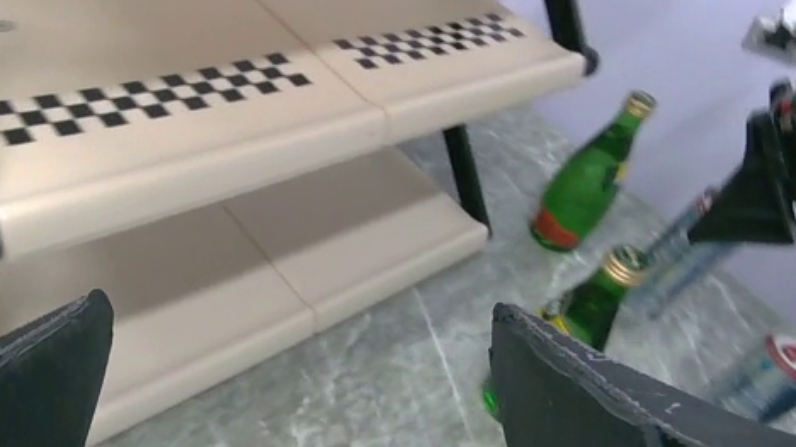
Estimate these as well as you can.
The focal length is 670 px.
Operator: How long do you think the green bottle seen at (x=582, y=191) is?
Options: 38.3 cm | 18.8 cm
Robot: 18.8 cm
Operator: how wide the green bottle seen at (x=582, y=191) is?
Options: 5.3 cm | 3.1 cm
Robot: 5.3 cm
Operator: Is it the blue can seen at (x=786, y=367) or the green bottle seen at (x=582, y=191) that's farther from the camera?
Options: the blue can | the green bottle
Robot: the green bottle
